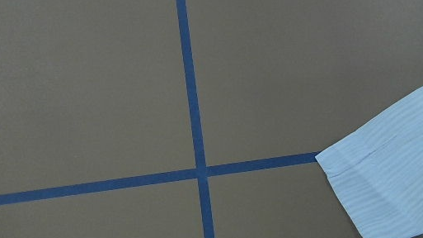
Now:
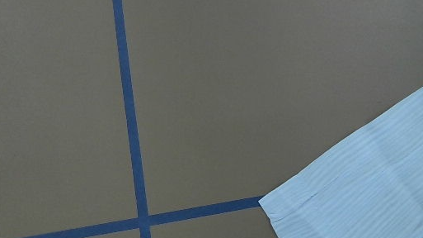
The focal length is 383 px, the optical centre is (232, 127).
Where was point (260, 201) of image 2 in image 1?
[316, 156]
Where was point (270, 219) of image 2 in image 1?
[326, 174]
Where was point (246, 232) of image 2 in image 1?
[302, 186]
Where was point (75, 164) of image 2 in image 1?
[135, 115]
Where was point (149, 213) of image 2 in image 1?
[207, 164]
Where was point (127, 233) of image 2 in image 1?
[185, 183]
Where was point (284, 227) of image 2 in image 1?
[341, 183]
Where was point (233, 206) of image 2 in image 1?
[290, 160]
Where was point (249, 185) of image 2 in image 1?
[306, 141]
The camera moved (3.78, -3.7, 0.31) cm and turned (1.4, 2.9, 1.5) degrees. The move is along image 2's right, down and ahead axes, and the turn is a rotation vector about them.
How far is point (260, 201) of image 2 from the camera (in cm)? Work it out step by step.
Same point in image 1: (316, 156)
Lens distortion: small
Without the rotation = (316, 156) rotated by (-1.4, -2.9, -1.5) degrees = (297, 163)
Shift in y = 163 - 201 = -38 px
Pixels from centre = 163 - 127 = 36 px
Depth = (focal length * move down - pixels from centre * move ahead) / shift = (383 * (-3.7) - 36 * 0.31) / (-38) = (-1417.1 - 11.16) / (-38) = -1428.26 / (-38) = 37.6 cm
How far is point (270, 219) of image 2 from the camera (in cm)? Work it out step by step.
Same point in image 1: (326, 174)
Lens distortion: small
Without the rotation = (326, 174) rotated by (-1.4, -2.9, -1.5) degrees = (307, 181)
Shift in y = 181 - 219 = -38 px
Pixels from centre = 181 - 127 = 54 px
Depth = (focal length * move down - pixels from centre * move ahead) / shift = (383 * (-3.7) - 54 * 0.31) / (-38) = (-1417.1 - 16.74) / (-38) = -1433.84 / (-38) = 37.7 cm
